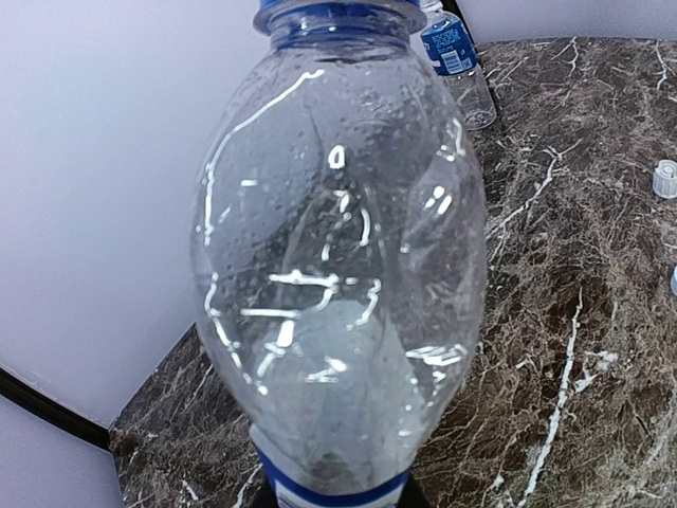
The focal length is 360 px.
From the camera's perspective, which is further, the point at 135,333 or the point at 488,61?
the point at 488,61

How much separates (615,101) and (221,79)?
58.6 cm

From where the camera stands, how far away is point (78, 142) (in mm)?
417

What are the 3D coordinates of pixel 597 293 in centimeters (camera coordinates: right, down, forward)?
(22.6, 3.3, 24.9)

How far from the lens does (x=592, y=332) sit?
23.3 cm

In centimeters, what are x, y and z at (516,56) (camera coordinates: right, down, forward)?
(36.5, -38.5, 57.2)

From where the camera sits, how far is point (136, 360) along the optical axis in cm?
54.6

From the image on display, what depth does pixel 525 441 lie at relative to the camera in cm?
21.4

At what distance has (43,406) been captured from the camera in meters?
0.437

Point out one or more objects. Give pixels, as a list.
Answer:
- clear bottle (339,265)

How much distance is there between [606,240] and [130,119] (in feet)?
1.989

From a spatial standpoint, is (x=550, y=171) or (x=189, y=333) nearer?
(x=550, y=171)

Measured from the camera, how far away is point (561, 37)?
537 millimetres

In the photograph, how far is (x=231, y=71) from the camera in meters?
0.516

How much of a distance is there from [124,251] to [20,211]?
0.585 ft

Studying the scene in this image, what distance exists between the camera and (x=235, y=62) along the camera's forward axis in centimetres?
51.5

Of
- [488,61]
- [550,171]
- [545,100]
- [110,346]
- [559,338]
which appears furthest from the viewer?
[488,61]

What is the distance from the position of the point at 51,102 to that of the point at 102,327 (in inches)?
13.98
